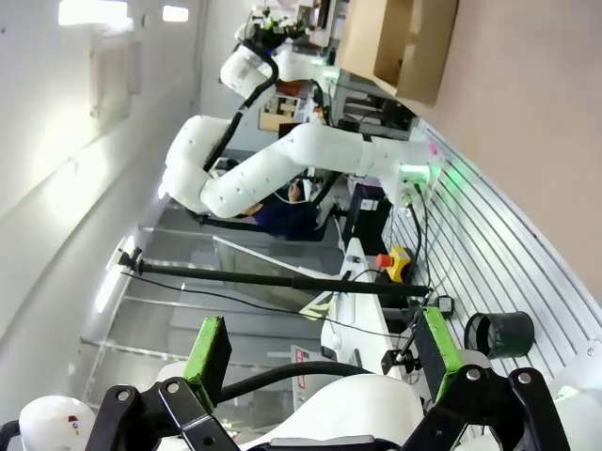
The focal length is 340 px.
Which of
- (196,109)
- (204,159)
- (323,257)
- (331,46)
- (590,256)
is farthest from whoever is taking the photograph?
(196,109)

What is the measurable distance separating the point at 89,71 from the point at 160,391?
2.770 m

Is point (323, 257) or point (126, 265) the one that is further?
point (323, 257)

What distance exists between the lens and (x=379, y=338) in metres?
0.871

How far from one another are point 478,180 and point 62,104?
2393 millimetres

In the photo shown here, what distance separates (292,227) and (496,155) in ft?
8.377

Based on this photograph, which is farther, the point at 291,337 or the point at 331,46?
the point at 291,337

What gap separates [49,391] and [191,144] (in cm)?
230.4

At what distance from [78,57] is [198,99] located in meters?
3.698

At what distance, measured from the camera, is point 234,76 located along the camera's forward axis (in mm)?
955

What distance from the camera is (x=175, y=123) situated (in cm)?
441.3

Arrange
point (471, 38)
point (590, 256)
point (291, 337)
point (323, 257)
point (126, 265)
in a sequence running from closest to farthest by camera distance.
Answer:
point (590, 256)
point (471, 38)
point (126, 265)
point (291, 337)
point (323, 257)

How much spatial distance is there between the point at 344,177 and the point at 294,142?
2.036m

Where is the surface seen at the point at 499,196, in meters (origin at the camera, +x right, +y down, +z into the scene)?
(0.390, -0.072, 0.596)

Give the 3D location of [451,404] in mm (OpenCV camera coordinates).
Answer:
(42, 48, 82)

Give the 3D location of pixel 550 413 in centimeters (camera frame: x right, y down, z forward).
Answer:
(7.1, 5.1, 6.8)

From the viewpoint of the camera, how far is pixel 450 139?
547mm

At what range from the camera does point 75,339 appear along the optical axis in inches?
91.66

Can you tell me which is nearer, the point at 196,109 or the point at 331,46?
the point at 331,46

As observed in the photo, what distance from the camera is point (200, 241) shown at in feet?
13.634

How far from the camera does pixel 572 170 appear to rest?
0.281m

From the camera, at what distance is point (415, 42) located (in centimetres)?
52.9

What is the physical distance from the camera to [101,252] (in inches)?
109.88
